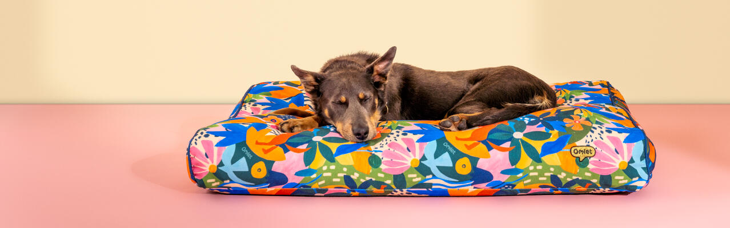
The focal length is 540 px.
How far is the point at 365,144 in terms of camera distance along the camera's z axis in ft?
10.3

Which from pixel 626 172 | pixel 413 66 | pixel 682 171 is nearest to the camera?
pixel 626 172

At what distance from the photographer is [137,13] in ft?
23.6

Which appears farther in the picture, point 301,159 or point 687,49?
point 687,49

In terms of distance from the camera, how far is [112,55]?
738 centimetres

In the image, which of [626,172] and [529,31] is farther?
[529,31]

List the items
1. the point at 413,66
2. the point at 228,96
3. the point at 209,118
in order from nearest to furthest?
the point at 413,66, the point at 209,118, the point at 228,96

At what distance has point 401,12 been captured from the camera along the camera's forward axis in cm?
700

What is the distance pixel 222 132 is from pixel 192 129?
254 cm

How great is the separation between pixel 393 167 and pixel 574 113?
127cm

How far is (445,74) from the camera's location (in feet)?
14.4

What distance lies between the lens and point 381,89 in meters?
3.72

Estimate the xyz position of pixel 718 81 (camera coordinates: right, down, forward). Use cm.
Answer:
(471, -44, 712)

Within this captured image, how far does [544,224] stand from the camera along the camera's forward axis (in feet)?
8.74

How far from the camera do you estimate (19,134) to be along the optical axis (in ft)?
17.4

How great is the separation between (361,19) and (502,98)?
3.58 meters

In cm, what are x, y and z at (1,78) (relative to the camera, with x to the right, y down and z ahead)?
(-516, -51, 760)

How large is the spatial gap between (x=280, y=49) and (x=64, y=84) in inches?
124

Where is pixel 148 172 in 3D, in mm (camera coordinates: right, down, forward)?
(-1521, 416, 3766)

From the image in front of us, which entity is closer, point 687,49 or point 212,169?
point 212,169

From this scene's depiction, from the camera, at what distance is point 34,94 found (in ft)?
25.1

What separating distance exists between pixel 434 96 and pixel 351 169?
4.62ft

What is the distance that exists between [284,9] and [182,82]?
1.80 meters
